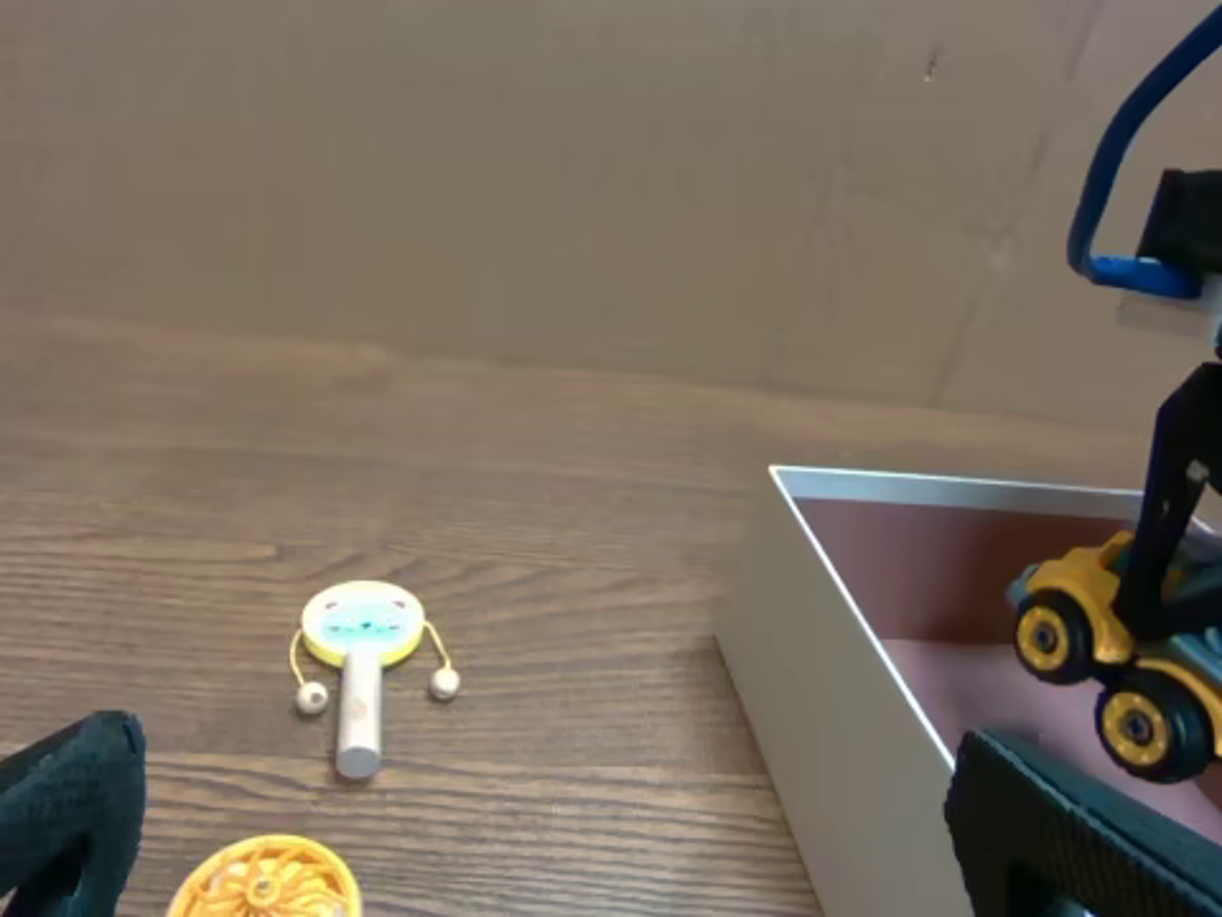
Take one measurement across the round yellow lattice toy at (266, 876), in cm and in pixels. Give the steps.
True size ~ 4.4 cm
Opposite edges: (189, 876), (352, 876)
Apparent size = 352 - 189 = 163 px
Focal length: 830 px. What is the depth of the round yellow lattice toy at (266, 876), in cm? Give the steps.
Distance = focal length * true size / apparent size = 830 * 4.4 / 163 = 22.4 cm
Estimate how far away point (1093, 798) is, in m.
0.074
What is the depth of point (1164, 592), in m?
0.272
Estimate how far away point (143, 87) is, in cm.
51.5
